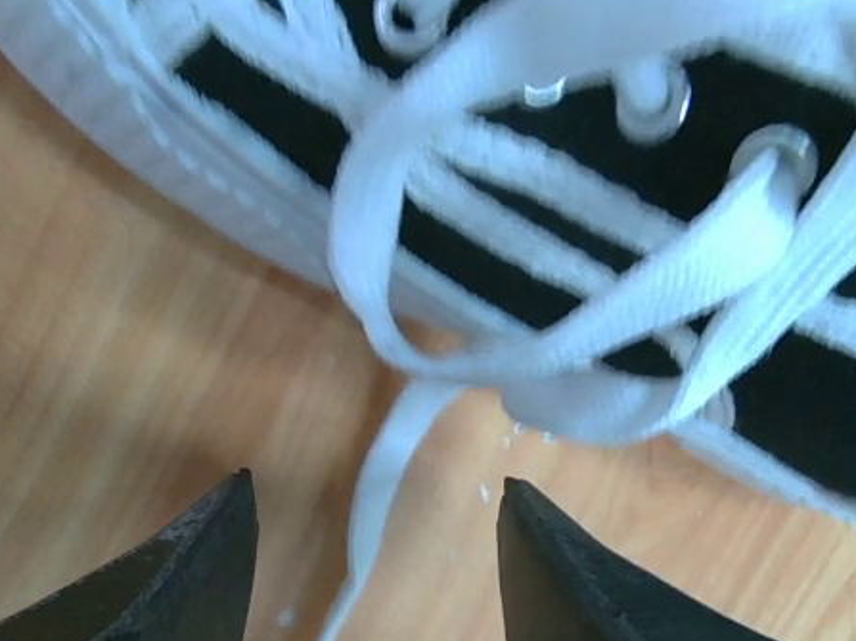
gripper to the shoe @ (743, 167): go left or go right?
right
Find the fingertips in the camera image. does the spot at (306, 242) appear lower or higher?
higher
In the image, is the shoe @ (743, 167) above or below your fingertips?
above
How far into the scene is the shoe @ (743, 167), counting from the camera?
9.2 cm
